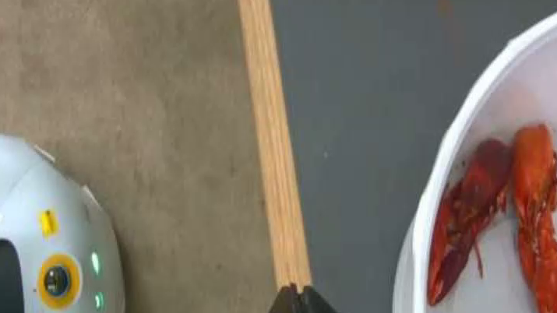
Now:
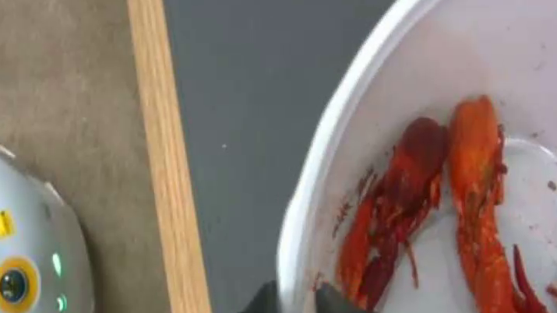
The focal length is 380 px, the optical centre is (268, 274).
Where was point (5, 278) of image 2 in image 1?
[49, 273]
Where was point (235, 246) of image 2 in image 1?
[332, 237]
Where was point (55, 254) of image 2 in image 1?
[94, 254]
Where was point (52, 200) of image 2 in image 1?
[90, 202]
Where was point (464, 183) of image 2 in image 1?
[527, 192]
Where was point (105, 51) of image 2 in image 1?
[140, 65]
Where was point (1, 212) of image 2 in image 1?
[47, 212]
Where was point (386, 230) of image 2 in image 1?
[462, 227]
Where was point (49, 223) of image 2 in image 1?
[89, 223]
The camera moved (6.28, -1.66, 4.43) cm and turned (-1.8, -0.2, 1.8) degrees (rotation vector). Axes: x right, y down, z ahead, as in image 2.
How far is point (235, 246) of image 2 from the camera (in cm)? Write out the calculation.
In image 1: (332, 237)
Lens distortion: small, but non-square pixels can throw off triangulation
Estimated depth ≈ 21.5 cm
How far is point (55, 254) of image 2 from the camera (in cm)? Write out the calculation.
In image 1: (94, 254)
Lens distortion: small
With the camera's turn undone = (94, 254) rotated by (1.8, 0.2, -1.8) degrees = (95, 248)
Disparity in x = 95 − 55 = 40 px
Pixels from centre = 95 − 268 = -173 px
Depth = (focal length × move right − pixels from centre × move ahead) / disparity = (380 × 6.28 − (-173) × 4.43) / 40 = (2386.4 − (-766.39)) / 40 = 3152.79 / 40 = 78.8 cm
